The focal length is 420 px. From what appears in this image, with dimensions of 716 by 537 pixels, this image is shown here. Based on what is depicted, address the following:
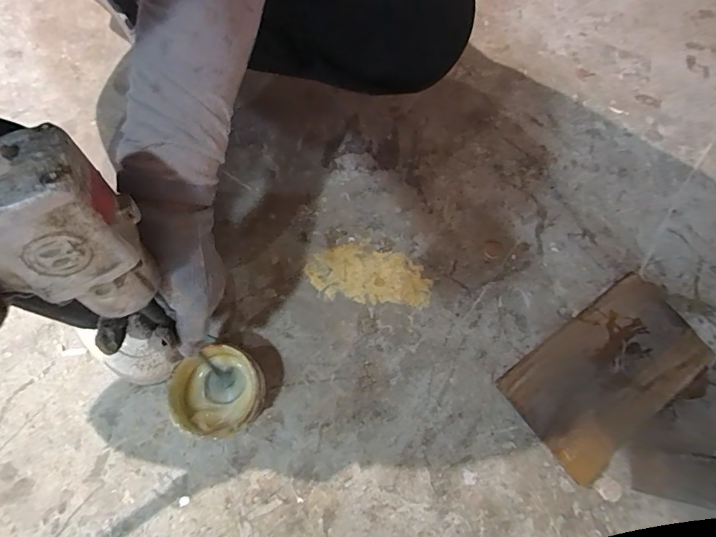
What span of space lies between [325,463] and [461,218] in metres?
0.302

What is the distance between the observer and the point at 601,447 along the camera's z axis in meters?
0.418

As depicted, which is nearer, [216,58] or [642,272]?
[216,58]

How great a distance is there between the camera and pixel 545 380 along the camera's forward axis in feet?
1.422

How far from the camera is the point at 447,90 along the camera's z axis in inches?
22.10

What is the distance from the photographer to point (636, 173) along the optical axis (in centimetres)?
53.0

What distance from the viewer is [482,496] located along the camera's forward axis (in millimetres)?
403

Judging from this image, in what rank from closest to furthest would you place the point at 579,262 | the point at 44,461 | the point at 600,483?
1. the point at 44,461
2. the point at 600,483
3. the point at 579,262

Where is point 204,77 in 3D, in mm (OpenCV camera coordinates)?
(-91, -113, 241)

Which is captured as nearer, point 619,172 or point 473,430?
point 473,430

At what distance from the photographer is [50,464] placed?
37.0cm

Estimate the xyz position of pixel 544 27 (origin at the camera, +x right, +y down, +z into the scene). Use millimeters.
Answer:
(257, -336, 602)

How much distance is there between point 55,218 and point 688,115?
0.709 metres

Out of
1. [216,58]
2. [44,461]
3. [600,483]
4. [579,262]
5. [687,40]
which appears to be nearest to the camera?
[216,58]

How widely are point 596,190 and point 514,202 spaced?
0.351 feet

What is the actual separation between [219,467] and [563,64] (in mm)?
642

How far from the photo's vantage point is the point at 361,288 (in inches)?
17.83

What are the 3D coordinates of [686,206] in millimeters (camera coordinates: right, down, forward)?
(388, -74, 529)

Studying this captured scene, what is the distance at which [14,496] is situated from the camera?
35.8 centimetres

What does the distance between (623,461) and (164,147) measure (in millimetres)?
485

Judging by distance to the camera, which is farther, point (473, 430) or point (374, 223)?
point (374, 223)

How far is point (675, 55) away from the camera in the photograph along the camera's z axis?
0.615 meters

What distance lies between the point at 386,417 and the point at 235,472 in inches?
6.01
